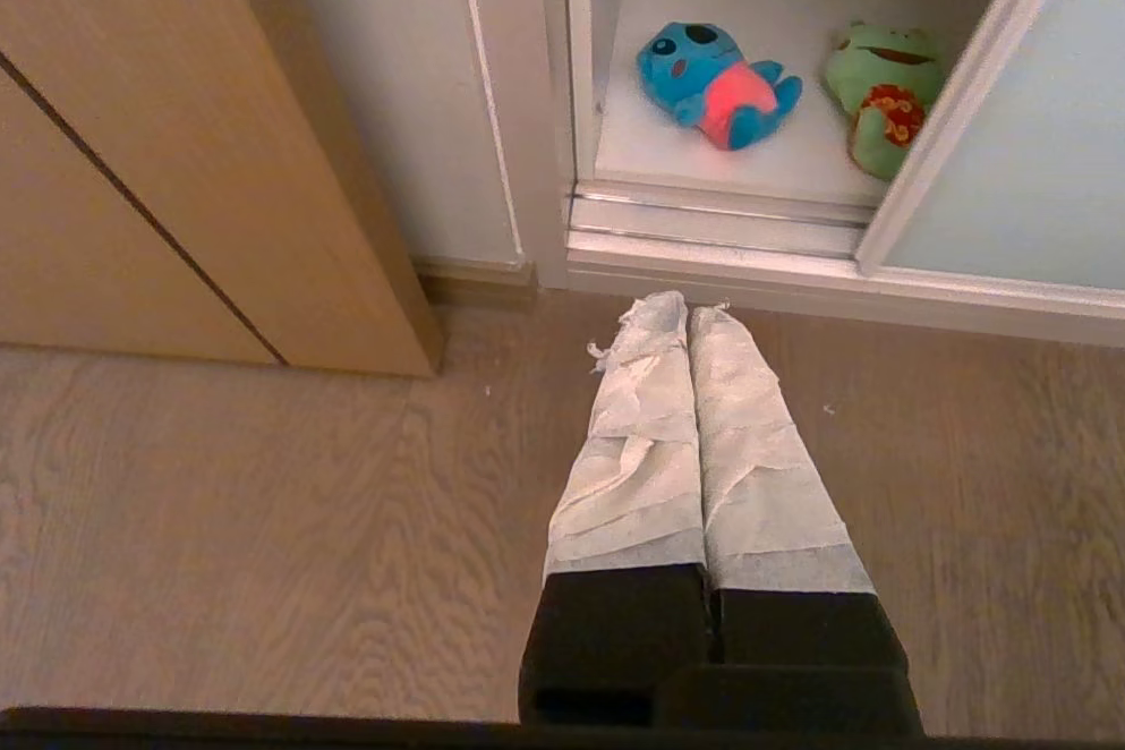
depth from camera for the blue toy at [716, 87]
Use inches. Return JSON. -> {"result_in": 30.7}
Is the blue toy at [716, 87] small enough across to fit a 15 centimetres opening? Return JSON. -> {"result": true}
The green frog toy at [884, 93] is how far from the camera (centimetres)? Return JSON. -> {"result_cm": 78.5}
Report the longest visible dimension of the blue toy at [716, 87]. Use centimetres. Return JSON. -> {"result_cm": 16.8}
